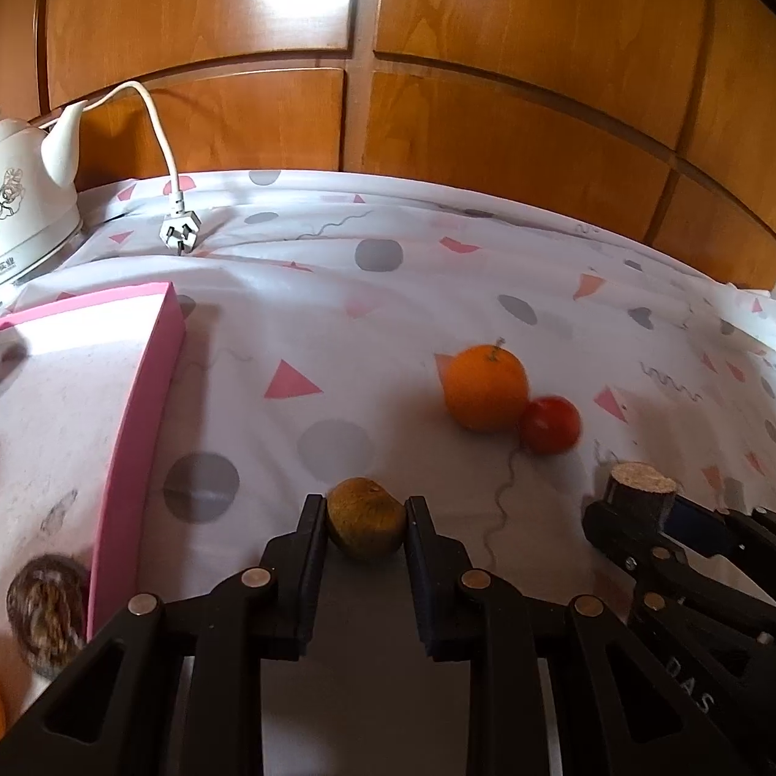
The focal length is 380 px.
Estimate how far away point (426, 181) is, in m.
0.339
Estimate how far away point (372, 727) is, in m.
0.081
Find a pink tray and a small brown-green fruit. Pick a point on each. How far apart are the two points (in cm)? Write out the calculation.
Pink tray: at (134, 446), depth ≈ 11.4 cm
Small brown-green fruit: at (367, 527), depth ≈ 10.5 cm
Difference across the image ≈ 8.4 cm
Depth difference = 11.4 − 10.5 = 0.9 cm
Straight-line distance = √(difference across the image² + depth difference²) = √(8.4² + 0.9²) = 8.4 cm
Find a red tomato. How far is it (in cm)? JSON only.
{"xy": [550, 425], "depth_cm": 14.8}
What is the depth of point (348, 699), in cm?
8.8
